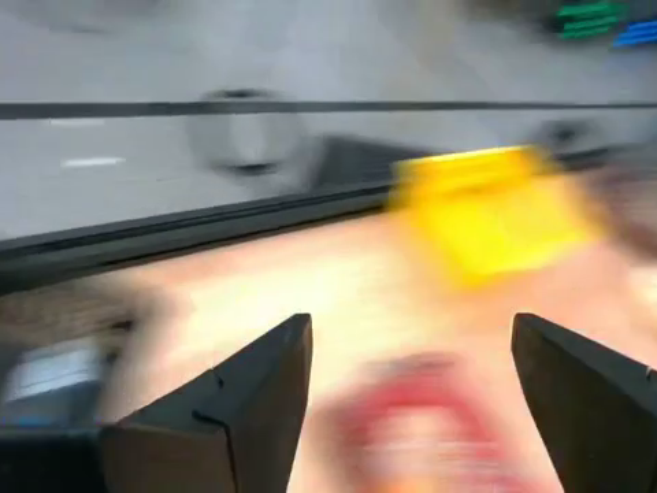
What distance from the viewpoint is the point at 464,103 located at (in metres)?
2.380

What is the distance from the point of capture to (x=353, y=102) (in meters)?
2.024

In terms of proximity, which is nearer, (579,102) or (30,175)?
(30,175)

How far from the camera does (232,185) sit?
147.1 centimetres

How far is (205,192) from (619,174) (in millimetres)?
1167

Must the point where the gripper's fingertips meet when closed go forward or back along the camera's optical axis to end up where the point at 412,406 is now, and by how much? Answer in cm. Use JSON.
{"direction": "forward", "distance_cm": 14.2}

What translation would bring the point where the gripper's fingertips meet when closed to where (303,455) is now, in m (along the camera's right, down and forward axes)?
(-0.033, 0.088, 0.122)

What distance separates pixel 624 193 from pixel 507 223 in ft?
0.638

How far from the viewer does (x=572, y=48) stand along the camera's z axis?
149.26 inches

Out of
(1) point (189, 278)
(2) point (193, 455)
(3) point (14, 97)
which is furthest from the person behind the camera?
(3) point (14, 97)

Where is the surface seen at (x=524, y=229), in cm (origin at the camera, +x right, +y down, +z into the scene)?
(19.4, -1.7, 42.2)

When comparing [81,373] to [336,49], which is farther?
[336,49]

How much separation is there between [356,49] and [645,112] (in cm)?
267.5

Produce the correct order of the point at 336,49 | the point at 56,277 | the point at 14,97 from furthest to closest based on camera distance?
the point at 336,49 > the point at 14,97 > the point at 56,277

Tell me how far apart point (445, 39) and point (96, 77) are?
2170mm

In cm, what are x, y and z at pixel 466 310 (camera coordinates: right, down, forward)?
(10.6, 4.9, 33.3)

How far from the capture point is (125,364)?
0.751ft

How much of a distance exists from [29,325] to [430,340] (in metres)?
0.230

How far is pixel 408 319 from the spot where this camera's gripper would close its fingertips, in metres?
0.206

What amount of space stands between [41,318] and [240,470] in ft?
0.656

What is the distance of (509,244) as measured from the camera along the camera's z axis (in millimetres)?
400

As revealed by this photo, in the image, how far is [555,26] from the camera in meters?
3.879

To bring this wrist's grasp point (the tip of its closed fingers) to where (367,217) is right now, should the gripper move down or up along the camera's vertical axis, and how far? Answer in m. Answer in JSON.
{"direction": "up", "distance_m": 0.044}

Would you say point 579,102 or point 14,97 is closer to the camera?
point 14,97

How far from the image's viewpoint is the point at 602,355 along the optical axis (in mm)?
76

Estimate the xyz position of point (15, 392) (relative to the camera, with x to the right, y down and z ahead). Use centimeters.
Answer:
(-13.7, 6.4, 20.6)

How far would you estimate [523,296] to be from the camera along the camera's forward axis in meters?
0.368
